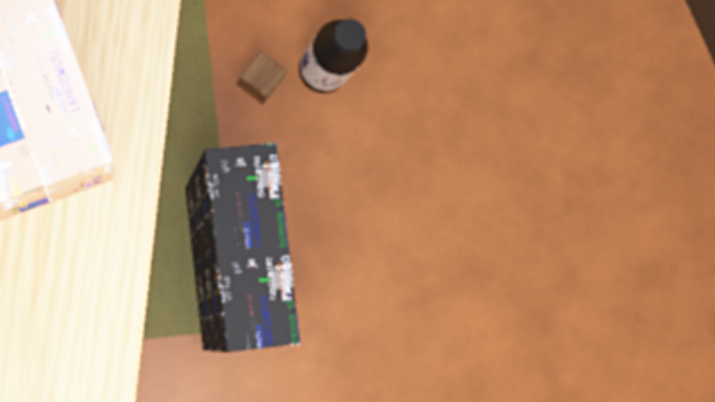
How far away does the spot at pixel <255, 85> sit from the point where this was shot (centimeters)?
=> Approx. 112.2 cm.
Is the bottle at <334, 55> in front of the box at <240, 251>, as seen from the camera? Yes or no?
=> No.
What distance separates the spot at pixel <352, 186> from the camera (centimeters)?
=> Approx. 116.8 cm.
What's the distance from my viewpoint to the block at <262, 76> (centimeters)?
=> Approx. 112.5 cm.
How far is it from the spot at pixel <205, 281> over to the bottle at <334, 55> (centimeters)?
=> Approx. 24.9 cm.
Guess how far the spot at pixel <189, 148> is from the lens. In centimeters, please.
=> Approx. 113.4 cm.
